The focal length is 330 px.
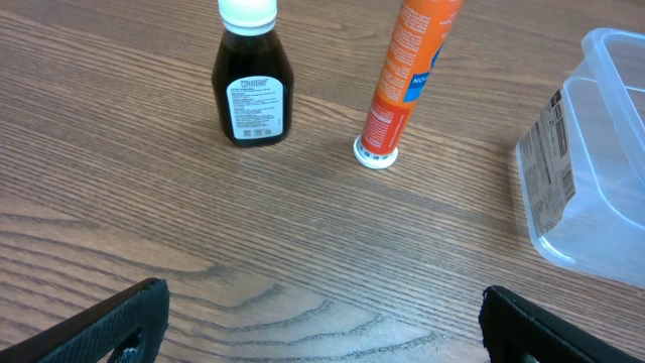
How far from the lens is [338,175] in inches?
9.48

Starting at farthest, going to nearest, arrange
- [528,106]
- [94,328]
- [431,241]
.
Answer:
[528,106] → [431,241] → [94,328]

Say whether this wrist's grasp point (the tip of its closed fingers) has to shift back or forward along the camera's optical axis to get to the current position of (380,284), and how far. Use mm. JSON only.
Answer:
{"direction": "forward", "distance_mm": 104}

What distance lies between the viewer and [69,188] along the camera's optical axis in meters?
0.212

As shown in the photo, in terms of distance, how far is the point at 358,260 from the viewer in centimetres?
20.7

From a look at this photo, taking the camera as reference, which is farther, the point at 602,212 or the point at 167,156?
the point at 167,156

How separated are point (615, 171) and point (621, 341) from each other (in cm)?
11.2

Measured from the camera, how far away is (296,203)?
22.5cm

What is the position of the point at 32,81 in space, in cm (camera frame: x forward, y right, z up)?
(25.9, -23.3, 8.1)

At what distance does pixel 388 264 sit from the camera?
8.16 inches

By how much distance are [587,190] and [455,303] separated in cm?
9.5

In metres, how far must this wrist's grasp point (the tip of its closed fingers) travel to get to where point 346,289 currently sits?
0.106

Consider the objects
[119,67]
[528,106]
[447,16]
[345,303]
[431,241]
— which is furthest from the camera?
[528,106]

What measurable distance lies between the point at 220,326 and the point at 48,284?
0.098 metres

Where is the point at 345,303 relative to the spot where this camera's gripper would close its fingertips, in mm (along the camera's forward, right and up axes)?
(96, 13, -37)

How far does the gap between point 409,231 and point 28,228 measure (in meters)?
0.237

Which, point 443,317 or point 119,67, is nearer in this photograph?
point 443,317

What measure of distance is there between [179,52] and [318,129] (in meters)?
0.152

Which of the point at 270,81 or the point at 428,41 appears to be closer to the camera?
the point at 428,41

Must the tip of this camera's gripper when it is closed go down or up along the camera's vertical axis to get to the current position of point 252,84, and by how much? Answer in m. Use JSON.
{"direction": "up", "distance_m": 0.093}

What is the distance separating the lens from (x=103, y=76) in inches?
10.68

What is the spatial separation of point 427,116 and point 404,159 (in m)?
0.058

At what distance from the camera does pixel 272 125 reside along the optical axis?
23.1 centimetres

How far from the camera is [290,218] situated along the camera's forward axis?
21.8 centimetres

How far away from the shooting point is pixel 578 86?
19.7 cm

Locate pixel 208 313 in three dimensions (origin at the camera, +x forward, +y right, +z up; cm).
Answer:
(18.0, -6.4, -7.2)

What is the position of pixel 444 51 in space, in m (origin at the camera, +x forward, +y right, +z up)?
(0.345, 0.128, 0.139)
